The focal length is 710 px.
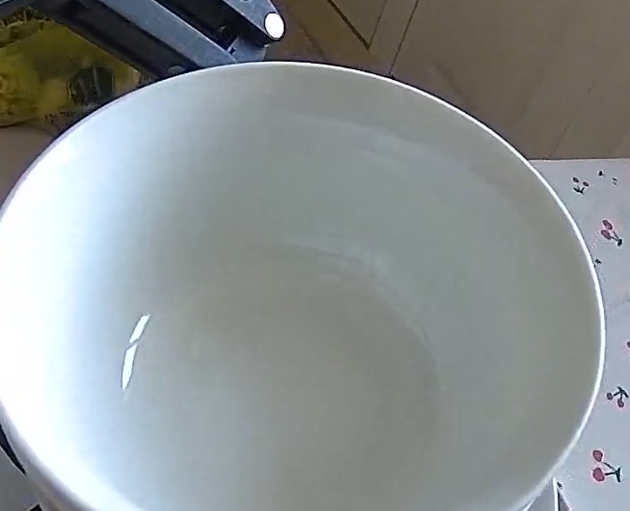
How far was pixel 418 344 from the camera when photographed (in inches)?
5.72

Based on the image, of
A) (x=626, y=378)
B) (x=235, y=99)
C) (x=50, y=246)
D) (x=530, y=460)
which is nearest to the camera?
(x=530, y=460)

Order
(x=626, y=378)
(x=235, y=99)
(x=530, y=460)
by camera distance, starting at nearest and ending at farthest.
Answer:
(x=530, y=460)
(x=235, y=99)
(x=626, y=378)

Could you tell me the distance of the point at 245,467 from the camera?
0.13 metres

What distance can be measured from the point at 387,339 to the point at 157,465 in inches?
2.09

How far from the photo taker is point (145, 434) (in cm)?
13.2

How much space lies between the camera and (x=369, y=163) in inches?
5.75

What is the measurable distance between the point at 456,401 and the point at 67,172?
0.274 feet

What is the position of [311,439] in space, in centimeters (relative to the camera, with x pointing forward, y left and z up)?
(13.7, 0.1, -3.6)

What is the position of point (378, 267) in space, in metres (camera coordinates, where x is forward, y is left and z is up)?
(0.151, -0.013, -0.002)

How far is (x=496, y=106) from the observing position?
1.00m

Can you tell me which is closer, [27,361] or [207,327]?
[27,361]

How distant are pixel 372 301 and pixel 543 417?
0.05m

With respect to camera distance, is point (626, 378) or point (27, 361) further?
point (626, 378)

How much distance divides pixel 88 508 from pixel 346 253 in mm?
83

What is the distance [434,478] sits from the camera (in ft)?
0.41

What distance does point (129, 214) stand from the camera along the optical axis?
13.6cm

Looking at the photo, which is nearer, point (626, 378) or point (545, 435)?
point (545, 435)

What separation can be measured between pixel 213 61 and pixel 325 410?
90mm

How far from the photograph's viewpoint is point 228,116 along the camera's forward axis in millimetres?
142

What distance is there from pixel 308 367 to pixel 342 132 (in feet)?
0.16

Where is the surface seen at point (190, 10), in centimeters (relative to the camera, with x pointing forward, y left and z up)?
(17.7, 3.1, 6.4)

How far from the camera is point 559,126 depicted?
0.89m
